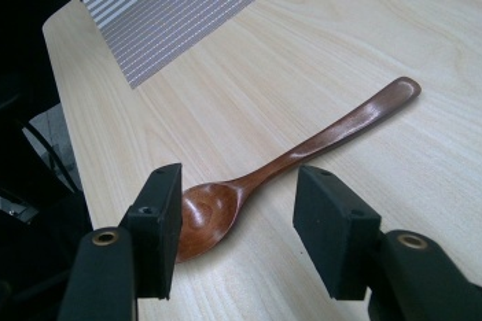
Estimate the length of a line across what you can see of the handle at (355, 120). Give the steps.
Actual span ~ 11.2 cm
Edges: (244, 189), (417, 82)
Apparent span = sqrt((417 - 244)**2 + (189 - 82)**2) = 203 px
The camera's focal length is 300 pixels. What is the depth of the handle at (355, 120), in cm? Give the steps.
Distance = focal length * actual span / apparent span = 300 * 11.2 / 203 = 16.6 cm
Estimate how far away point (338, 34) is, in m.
0.213
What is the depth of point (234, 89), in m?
0.227
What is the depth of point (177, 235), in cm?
9.6
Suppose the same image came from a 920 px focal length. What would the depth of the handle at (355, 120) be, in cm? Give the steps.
Distance = focal length * actual span / apparent span = 920 * 11.2 / 203 = 50.8 cm
